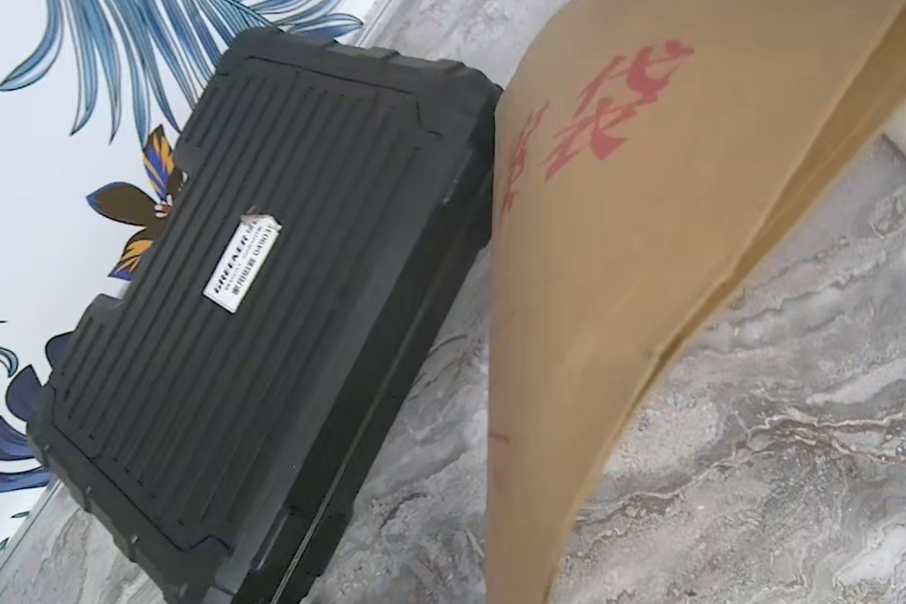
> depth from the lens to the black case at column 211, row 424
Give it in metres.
0.395
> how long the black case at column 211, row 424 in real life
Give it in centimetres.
34.7
